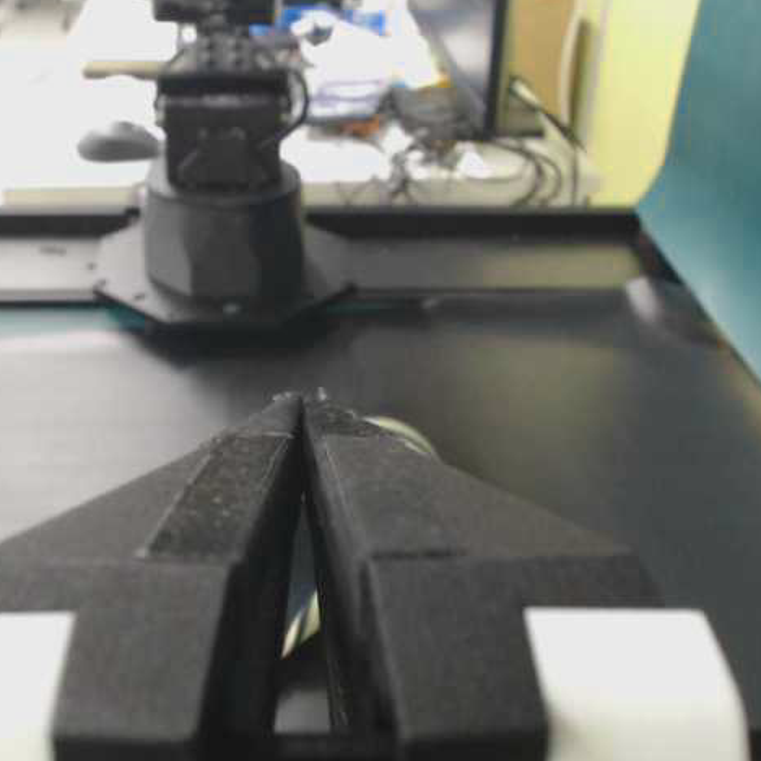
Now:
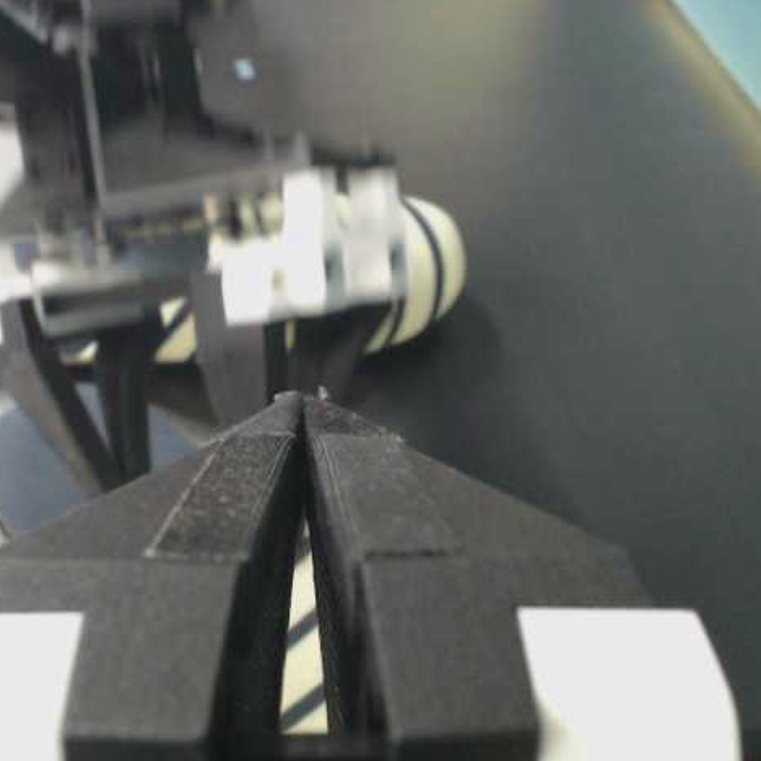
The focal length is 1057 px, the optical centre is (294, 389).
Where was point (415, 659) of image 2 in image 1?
on the gripper
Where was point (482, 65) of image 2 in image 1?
[574, 432]
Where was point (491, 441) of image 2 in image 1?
out of view
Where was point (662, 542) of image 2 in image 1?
out of view
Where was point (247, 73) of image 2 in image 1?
hidden
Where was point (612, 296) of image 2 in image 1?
hidden
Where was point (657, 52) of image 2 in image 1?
[743, 428]
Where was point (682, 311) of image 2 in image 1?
out of view
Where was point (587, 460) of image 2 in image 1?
out of view
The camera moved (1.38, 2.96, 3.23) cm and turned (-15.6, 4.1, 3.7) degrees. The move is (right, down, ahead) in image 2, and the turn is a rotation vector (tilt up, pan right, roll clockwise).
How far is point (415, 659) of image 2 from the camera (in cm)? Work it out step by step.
In image 1: it moves with the camera, so can't triangulate
Depth by eye: about 7.0 cm
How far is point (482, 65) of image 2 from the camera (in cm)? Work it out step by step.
In image 1: (574, 432)
Lens distortion: small
With the camera's turn undone = (574, 432) rotated by (15.6, -4.1, -3.7) degrees = (494, 125)
Disparity in y = 125 - 65 = 60 px
Pixels from centre = 125 - 389 = -264 px
Depth = (focal length * move down - pixels from centre * move ahead) / disparity = (1057 * 2.96 - (-264) * 3.23) / 60 = (3128.72 - (-852.72)) / 60 = 3981.44 / 60 = 66.4 cm
